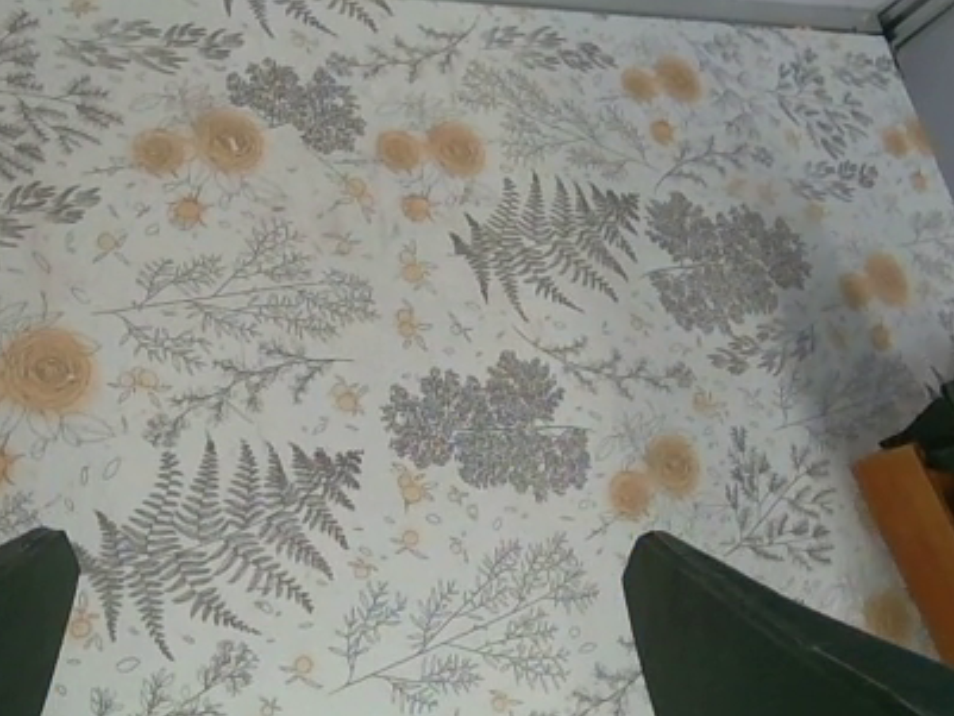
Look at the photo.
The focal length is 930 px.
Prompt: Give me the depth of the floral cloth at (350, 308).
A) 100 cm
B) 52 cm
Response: B

